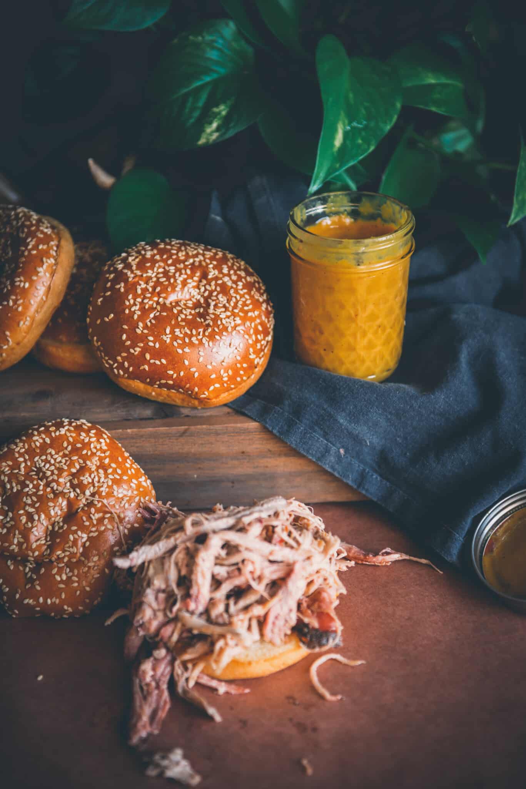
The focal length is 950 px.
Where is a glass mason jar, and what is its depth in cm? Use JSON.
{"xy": [350, 282], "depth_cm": 50.4}
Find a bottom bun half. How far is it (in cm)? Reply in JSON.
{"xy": [261, 660], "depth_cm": 42.3}
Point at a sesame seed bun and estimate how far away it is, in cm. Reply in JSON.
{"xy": [181, 323], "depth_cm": 49.6}
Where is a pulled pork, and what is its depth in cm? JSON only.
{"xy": [227, 596], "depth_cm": 43.0}
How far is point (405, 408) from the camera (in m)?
0.519
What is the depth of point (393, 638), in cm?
46.0
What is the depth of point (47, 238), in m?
0.519
